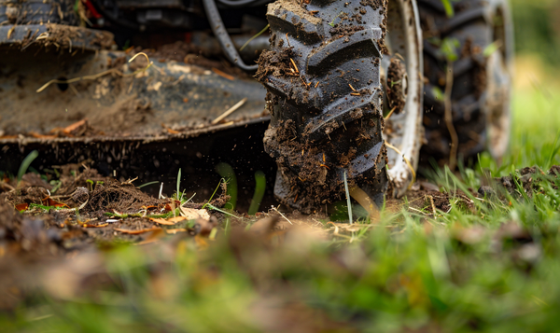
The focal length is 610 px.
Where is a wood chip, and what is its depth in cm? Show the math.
Position in the image: (136, 231)
Edge pixels: (115, 230), (161, 228)
Apparent size = √((161 - 115)² + (230 - 228)²) = 46 px
Real size ≈ 5.0 cm
Depth = focal length · real size / apparent size = 610 · 5.0 / 46 = 66.3 cm
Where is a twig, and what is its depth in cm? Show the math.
Position in the image: (100, 74)
Edge pixels: (36, 90), (153, 62)
Apparent size = √((153 - 36)² + (90 - 62)²) = 120 px
Real size ≈ 19.7 cm
Depth = focal length · real size / apparent size = 610 · 19.7 / 120 = 100.1 cm
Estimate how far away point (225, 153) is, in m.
0.929
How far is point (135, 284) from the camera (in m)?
0.531
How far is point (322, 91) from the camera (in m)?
0.739
